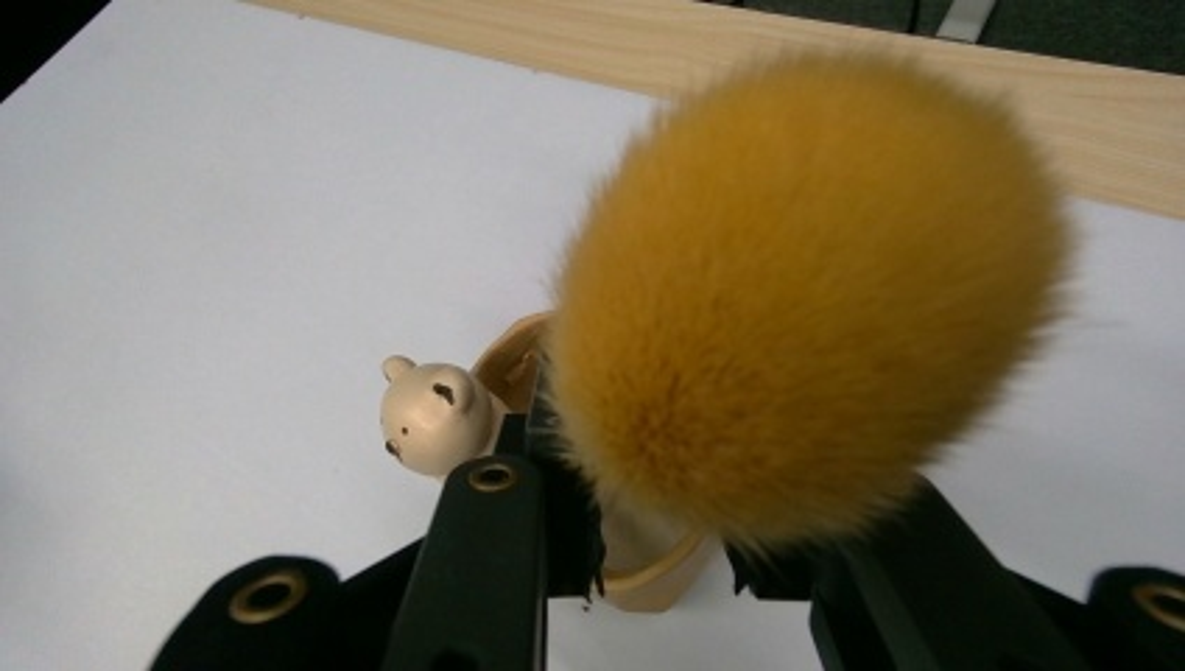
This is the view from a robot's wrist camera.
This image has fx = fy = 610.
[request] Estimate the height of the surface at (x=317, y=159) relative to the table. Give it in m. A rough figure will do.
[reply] Its height is 0.00 m.
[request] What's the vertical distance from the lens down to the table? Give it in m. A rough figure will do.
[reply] The camera is at 0.22 m.
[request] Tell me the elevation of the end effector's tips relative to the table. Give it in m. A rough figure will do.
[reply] I'd estimate 0.12 m.
